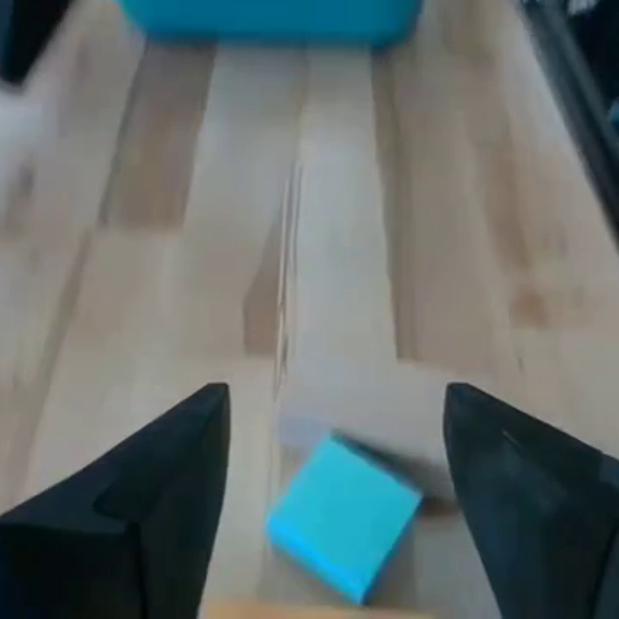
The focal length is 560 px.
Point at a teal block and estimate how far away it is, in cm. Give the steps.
Pixel: (339, 506)
Endpoints: (308, 569), (378, 463)
Size in the image = √((378 − 308)² + (569 − 463)²) = 127 px
Actual size ≈ 3.2 cm
Distance from the camera = focal length × actual size ÷ size in the image = 560 × 3.2 ÷ 127 = 14.1 cm
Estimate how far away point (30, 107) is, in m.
0.295
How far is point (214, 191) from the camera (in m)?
0.252
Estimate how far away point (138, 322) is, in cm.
21.2
